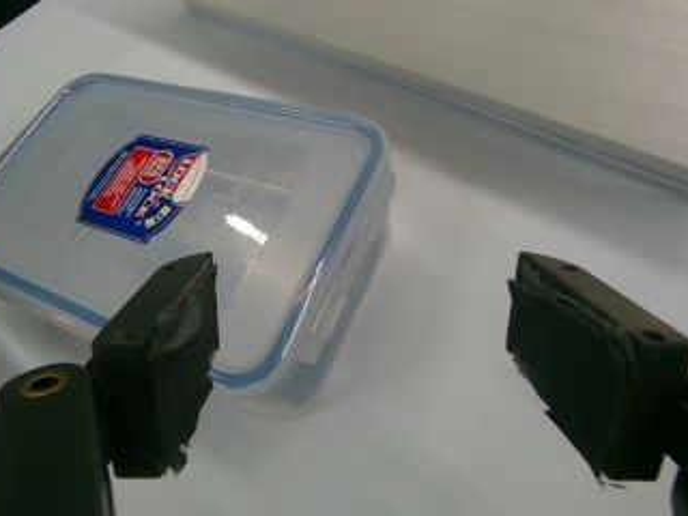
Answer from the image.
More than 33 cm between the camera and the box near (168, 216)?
No
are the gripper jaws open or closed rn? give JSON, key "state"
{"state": "open"}
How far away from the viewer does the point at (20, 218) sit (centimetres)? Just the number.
20.6
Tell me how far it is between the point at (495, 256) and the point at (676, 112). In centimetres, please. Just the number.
11.3
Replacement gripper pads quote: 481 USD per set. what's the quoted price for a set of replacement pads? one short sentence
A set of replacement gripper pads is quoted at 481 USD.
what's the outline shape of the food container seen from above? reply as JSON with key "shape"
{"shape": "rounded rectangle"}
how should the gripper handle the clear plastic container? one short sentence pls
Grip it gently by opposite sides so the plastic doesn't flex or slip.
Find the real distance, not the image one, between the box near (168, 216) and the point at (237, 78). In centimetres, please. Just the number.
18.4
